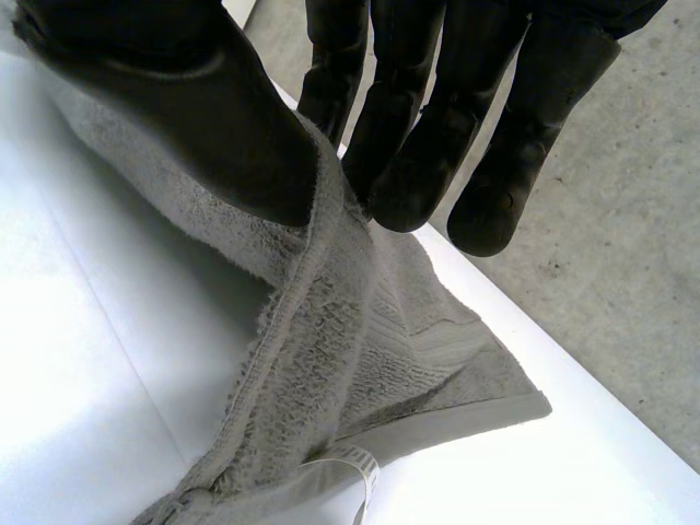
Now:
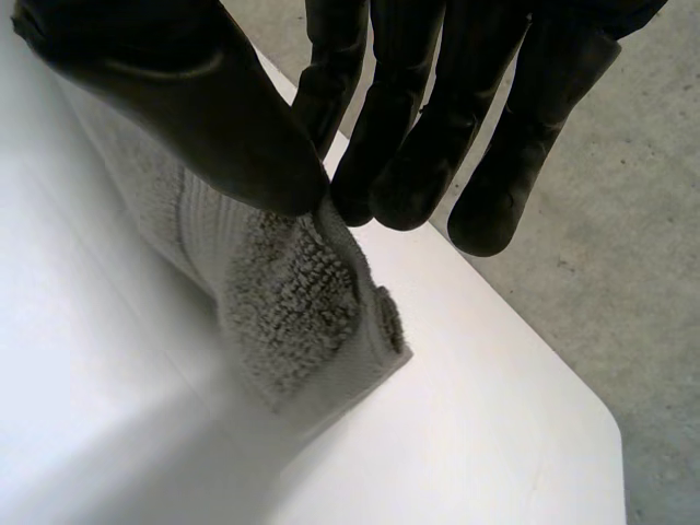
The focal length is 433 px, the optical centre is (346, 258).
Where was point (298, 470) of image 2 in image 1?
out of view
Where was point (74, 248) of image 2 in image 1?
[85, 309]
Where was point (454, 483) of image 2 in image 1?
out of view
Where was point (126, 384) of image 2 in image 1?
out of view
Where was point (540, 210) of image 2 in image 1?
[675, 295]
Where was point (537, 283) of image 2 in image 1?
[679, 392]
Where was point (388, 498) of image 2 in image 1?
out of view
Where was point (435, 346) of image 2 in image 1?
[579, 481]
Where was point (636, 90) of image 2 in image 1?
out of view
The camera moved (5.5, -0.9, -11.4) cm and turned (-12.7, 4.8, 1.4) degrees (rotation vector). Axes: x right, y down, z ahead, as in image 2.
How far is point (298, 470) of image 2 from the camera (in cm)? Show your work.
In image 1: out of view, so can't triangulate
Estimated depth ≈ 29.5 cm
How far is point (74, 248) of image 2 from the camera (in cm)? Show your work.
In image 1: (85, 309)
Lens distortion: small
With the camera's turn undone = (85, 309) rotated by (12.7, -4.8, -1.4) degrees = (34, 220)
Parallax in x = 34 − 74 = -40 px
Pixels from centre = 34 − 346 = -312 px
Depth = (focal length × move right − pixels from centre × move ahead) / parallax = (433 × 5.5 − (-312) × (-11.4)) / (-40) = (2381.5 − 3556.8) / (-40) = -1175.3 / (-40) = 29.4 cm
